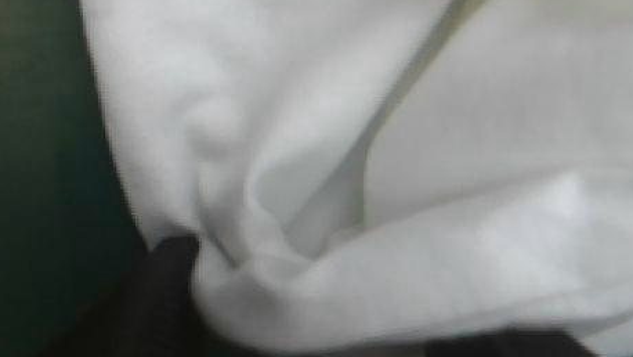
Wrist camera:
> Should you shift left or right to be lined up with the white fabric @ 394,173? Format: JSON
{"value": "right"}
